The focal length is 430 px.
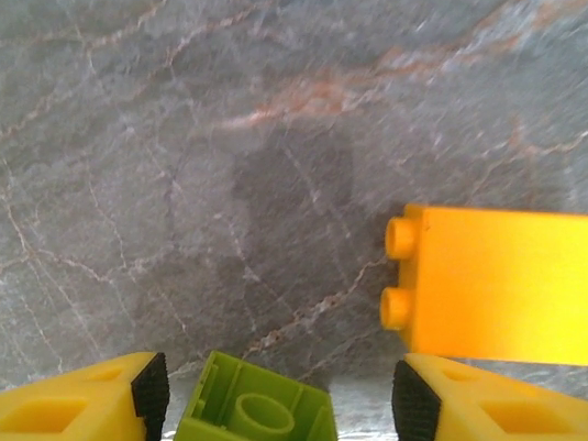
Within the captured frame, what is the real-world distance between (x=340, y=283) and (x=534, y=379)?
54mm

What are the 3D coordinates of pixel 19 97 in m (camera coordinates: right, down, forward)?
(-0.067, -0.030, 0.101)

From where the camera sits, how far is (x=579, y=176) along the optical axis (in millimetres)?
105

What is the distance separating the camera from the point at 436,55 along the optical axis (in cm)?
10.1

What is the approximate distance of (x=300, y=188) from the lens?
0.10 metres

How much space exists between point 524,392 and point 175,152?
8.6 centimetres

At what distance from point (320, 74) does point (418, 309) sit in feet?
0.19

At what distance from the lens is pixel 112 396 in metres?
0.07

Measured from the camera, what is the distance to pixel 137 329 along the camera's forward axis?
0.11 meters

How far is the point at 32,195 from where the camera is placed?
10.3 centimetres

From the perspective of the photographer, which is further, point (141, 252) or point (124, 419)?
point (141, 252)

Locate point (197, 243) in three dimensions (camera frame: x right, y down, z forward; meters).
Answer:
(-0.024, 0.006, 0.105)

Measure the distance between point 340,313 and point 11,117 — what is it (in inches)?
3.69

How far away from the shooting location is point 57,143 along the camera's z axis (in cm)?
10.2

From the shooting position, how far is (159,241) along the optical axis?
4.12 inches

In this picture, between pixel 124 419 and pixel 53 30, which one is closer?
pixel 124 419

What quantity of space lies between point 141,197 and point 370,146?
57mm

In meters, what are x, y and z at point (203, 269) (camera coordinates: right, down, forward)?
(-0.022, 0.012, 0.106)

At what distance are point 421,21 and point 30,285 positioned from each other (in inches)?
4.52

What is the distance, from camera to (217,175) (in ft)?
0.34
